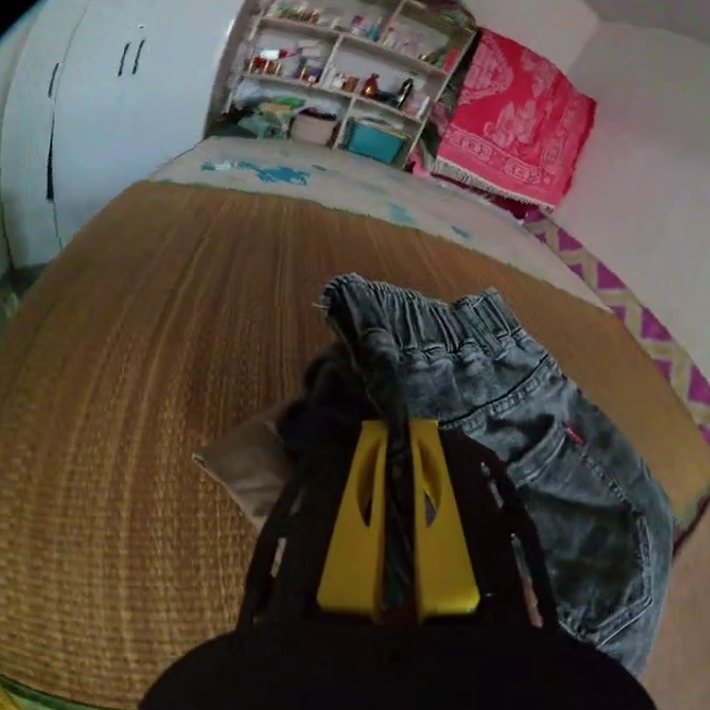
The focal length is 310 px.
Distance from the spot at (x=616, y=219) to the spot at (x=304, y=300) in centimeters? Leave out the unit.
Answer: 183.5
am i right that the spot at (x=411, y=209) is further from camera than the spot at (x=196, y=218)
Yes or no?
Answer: yes
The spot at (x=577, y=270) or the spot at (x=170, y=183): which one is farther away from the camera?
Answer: spot at (x=577, y=270)
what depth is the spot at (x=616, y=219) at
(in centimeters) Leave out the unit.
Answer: 125.6
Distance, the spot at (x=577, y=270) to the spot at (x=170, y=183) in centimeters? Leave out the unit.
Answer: 191.7
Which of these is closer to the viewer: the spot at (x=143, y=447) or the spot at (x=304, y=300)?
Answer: spot at (x=143, y=447)
